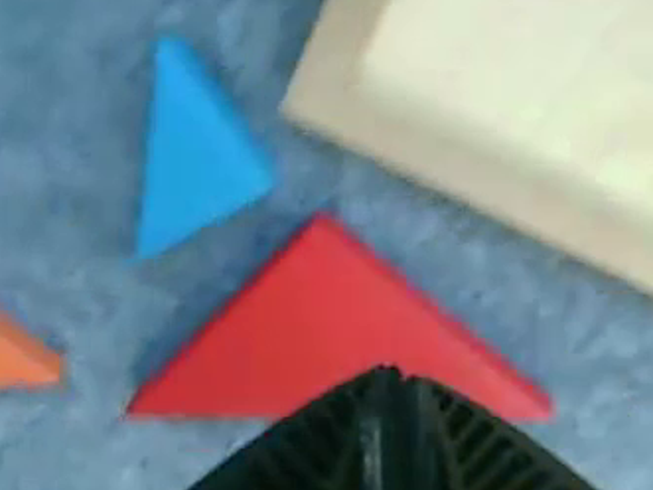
Operator: Tell me the distance between the camera and the red triangle located at 330,334. Reply in plain English.
Robot: I'd say 7.6 inches.
Operator: Tell me which of the point at 26,115 and the point at 42,382 is more distant from the lens. Reply in plain English.
Robot: The point at 42,382 is the more distant one.
Operator: Does the point at 543,34 lie farther from the camera than the point at 267,325? Answer yes or no.
Robot: No.
Operator: Could you estimate how far the point at 480,384 is from the camera? Reply in plain English.
Robot: Somewhere near 7.6 inches.
